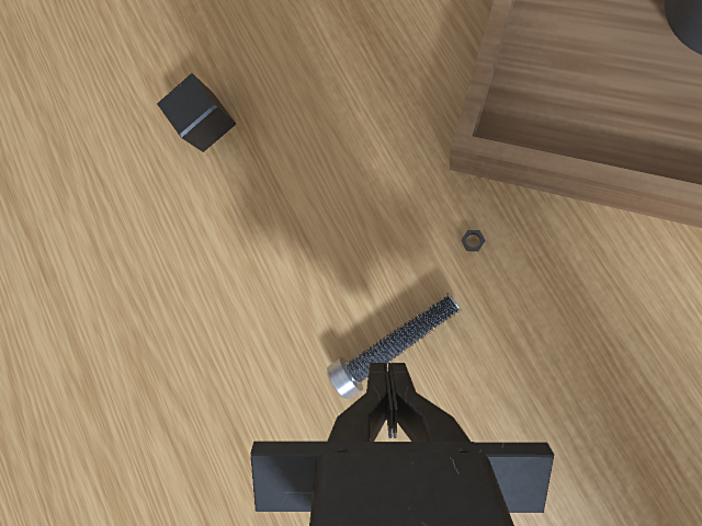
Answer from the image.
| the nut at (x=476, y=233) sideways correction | right by 4.5 centimeters |
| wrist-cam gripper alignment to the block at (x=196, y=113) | left by 9.3 centimeters; up by 9.9 centimeters |
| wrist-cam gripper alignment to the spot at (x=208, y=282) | left by 9.2 centimeters; up by 1.2 centimeters |
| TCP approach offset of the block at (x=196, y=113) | 8.5 centimeters |
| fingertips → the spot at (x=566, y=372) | 8.7 centimeters |
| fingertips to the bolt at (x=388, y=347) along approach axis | 2.8 centimeters |
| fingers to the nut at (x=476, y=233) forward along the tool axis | 5.2 centimeters |
